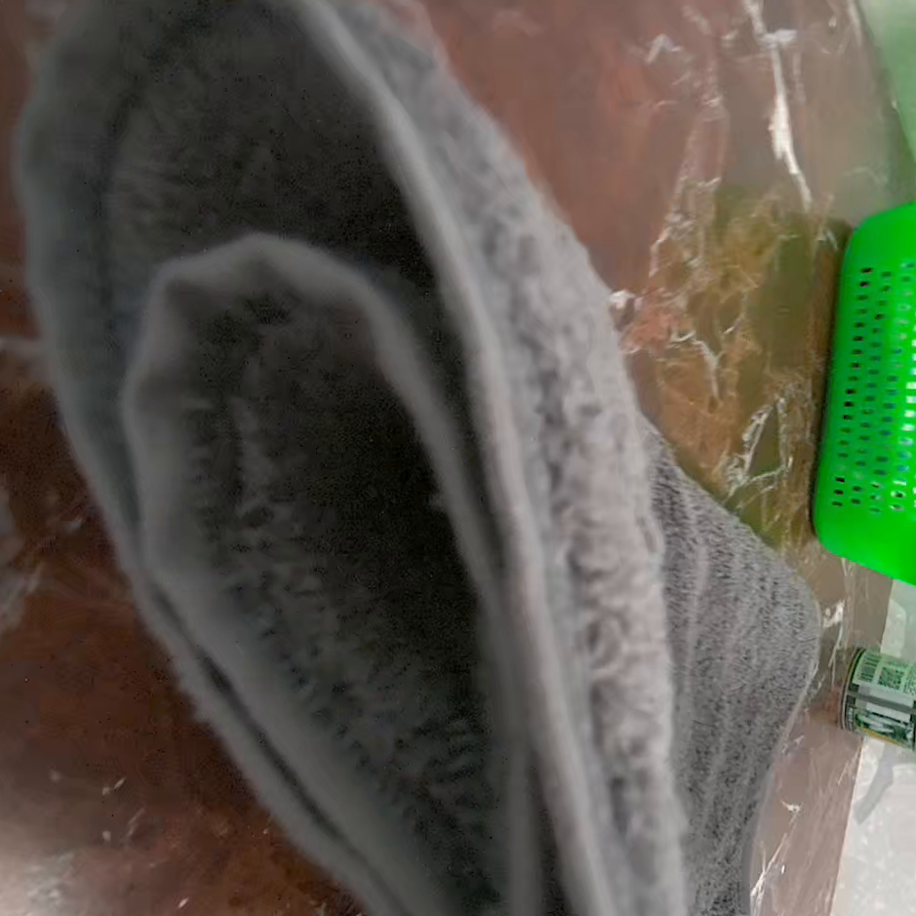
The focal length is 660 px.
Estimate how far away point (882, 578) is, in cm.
62.8
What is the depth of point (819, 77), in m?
0.345
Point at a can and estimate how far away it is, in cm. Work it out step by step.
Pixel: (890, 699)
Opposite edges: (880, 739), (901, 660)
Span in the image = √((901 − 880)² + (739 − 660)²) = 82 px
Actual span ≈ 6.7 cm
Depth = focal length × actual span ÷ span in the image = 660 × 6.7 ÷ 82 = 53.9 cm
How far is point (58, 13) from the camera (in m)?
0.112
